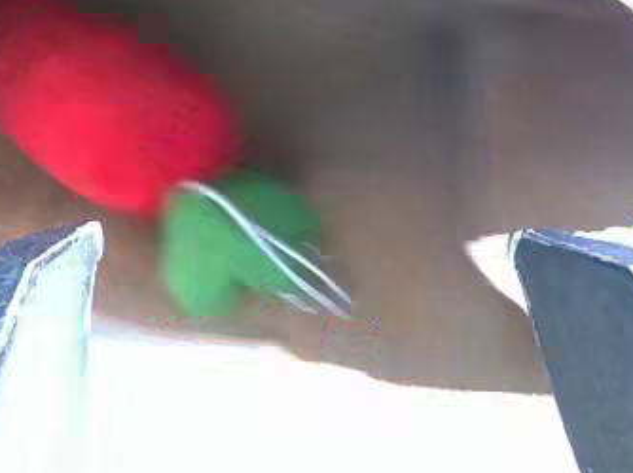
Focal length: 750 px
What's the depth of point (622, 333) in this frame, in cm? 8.3 cm.
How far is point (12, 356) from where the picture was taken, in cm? 6.7 cm.
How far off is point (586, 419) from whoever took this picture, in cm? 9.3 cm.
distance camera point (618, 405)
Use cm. 8.6 cm.
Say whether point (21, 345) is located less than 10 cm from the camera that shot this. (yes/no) Yes.
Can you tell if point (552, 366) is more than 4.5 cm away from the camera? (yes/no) Yes.
